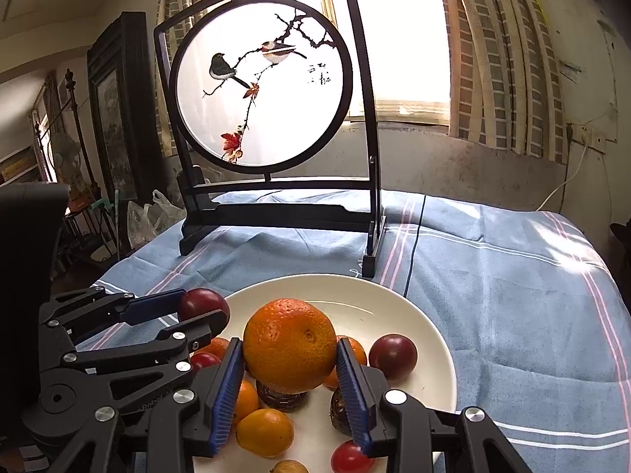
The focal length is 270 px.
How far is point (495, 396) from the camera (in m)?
0.18
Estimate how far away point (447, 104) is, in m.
0.72
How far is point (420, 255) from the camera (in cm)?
36.9
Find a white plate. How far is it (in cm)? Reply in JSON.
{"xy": [422, 329], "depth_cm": 22.6}
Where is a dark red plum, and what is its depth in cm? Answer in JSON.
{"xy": [203, 305], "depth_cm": 18.2}
